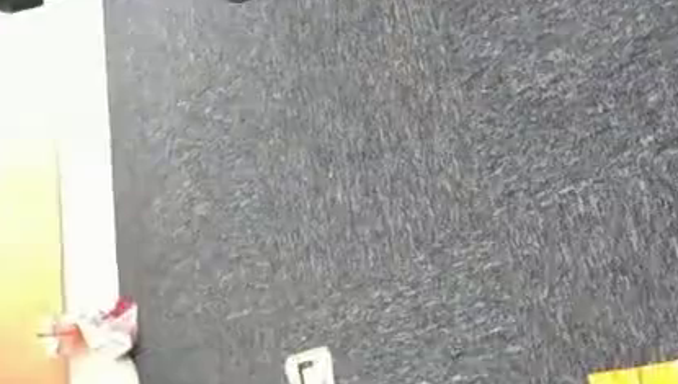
1. Please report the distance between the lens and the spot at (172, 75). Reply in plain English.
Approximately 5.4 feet.
2. For the log: distance between the spot at (172, 75) and the spot at (378, 198)? Reply in plain English.
2.5 feet or so.
3. depth check: the spot at (80, 293) vs the spot at (378, 198), which is farther
Reply in plain English.
I think the spot at (80, 293).
4. Need depth of the spot at (386, 40) from the camera. Reply in plain English.
It's 3.5 feet away.
5. How much distance separates the camera from the spot at (89, 321)? Reply in plain English.
Its depth is about 6.0 feet.
6. Depth check: is the spot at (657, 361) in front of the spot at (169, 322) from the camera's point of view?
Yep.
